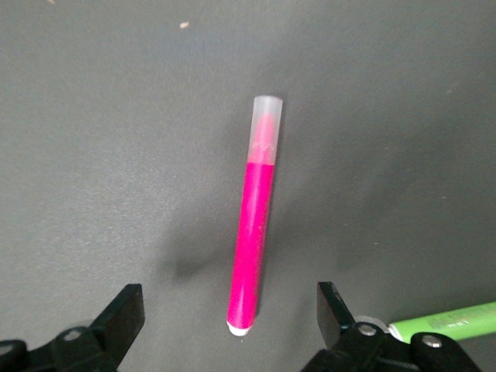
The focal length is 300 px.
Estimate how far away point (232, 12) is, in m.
0.164
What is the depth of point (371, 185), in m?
0.176
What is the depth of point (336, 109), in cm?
17.2
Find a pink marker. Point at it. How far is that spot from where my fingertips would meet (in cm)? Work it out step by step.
Where the fingertips would meet: at (231, 302), depth ≈ 16.4 cm
Pink marker: at (267, 108), depth ≈ 16.4 cm
Forward = object depth - fingertip depth = 16.4 - 16.4 = 0.0 cm
Right of the fingertips ≈ 2.0 cm
Down from the fingertips ≈ -10.7 cm
Straight-line distance = √(forward² + right² + down²) = √(0.0² + 2.0² + (-10.7)²) = 10.9 cm
